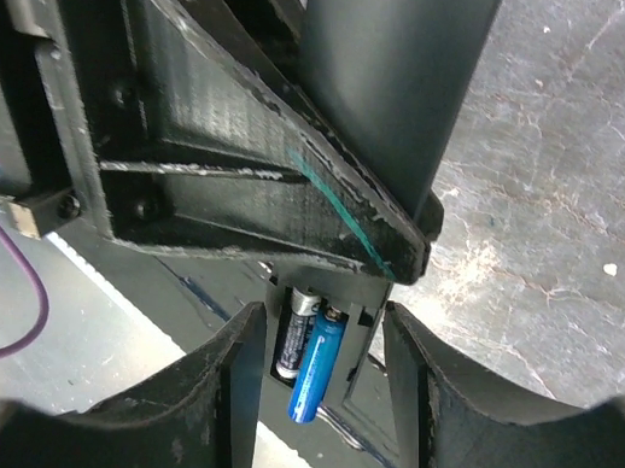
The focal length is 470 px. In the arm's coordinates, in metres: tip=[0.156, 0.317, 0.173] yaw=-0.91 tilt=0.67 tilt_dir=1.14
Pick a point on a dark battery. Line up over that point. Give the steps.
Dark battery: at (297, 331)
Going straight down, the gripper lands at: (322, 310)
Offset right in the picture: about -0.008 m
Offset up in the picture: about -0.007 m
Picture right, in the arm's axes = (cos(yaw), sin(yaw)) = (cos(-0.91), sin(-0.91)) = (0.614, -0.790)
Picture up, in the arm's axes = (-sin(yaw), cos(yaw)) = (0.790, 0.614)
Move = offset right * picture right + offset up * picture up = -0.008 * (0.614, -0.790) + (-0.007) * (0.790, 0.614) = (-0.010, 0.002) m
Goal = tip + move = (0.156, 0.317) + (-0.010, 0.002) = (0.146, 0.319) m
Distance to move = sqrt((-0.010)^2 + 0.002^2) = 0.010 m
Lined up before moving (within 0.02 m)? 0.010 < 0.02, so yes
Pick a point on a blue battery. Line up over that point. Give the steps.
Blue battery: at (316, 367)
Going straight down, the gripper lands at: (322, 310)
Offset right in the picture: about -0.001 m
Offset up in the picture: about -0.018 m
Picture right, in the arm's axes = (cos(yaw), sin(yaw)) = (cos(-0.91), sin(-0.91)) = (0.614, -0.790)
Picture up, in the arm's axes = (-sin(yaw), cos(yaw)) = (0.790, 0.614)
Move = offset right * picture right + offset up * picture up = -0.001 * (0.614, -0.790) + (-0.018) * (0.790, 0.614) = (-0.015, -0.010) m
Goal = tip + move = (0.156, 0.317) + (-0.015, -0.010) = (0.141, 0.307) m
Distance to move = sqrt((-0.015)^2 + (-0.010)^2) = 0.018 m
Lined up before moving (within 0.02 m)? 0.018 < 0.02, so yes
